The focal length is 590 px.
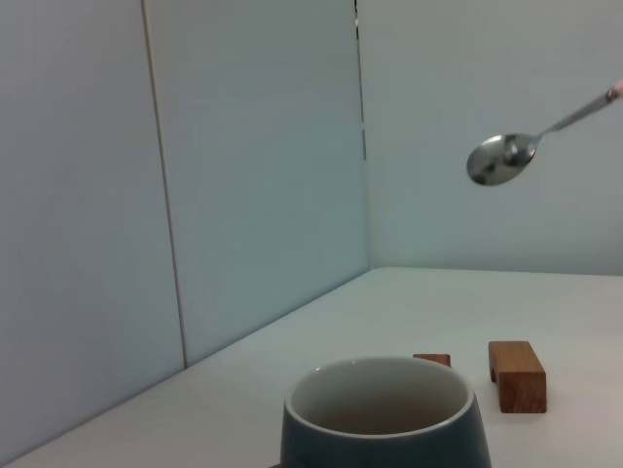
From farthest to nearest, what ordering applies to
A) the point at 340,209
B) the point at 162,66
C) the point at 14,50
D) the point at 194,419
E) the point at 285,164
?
the point at 340,209 → the point at 285,164 → the point at 162,66 → the point at 194,419 → the point at 14,50

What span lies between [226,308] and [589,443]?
324 mm

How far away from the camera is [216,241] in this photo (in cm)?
54.6

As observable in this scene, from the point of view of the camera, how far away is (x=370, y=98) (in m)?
0.80

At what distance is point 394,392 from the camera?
278 millimetres

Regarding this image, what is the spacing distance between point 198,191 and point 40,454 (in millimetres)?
238

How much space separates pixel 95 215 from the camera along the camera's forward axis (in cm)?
43.0

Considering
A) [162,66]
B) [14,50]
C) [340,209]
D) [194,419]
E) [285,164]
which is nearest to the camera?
[14,50]

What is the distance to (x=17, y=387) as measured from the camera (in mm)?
384

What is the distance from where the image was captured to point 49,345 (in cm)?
40.3

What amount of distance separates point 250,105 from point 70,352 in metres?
0.29

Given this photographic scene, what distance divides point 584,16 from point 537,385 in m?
0.48

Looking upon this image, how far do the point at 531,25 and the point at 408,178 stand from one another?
0.766 feet

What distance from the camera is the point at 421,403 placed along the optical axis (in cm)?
27.1

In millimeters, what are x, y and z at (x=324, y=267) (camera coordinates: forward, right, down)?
(723, 24, 38)

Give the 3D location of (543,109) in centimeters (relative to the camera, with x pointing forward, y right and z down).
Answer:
(71.1, 28.4, -15.1)

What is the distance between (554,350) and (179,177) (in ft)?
1.13

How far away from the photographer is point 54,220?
40.2 cm

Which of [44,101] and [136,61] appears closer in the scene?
[44,101]

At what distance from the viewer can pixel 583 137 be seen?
2.294 ft

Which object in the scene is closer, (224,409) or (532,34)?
(224,409)

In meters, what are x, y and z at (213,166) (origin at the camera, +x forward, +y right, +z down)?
(0.539, -0.083, -0.064)

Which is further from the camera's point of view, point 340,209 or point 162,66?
point 340,209
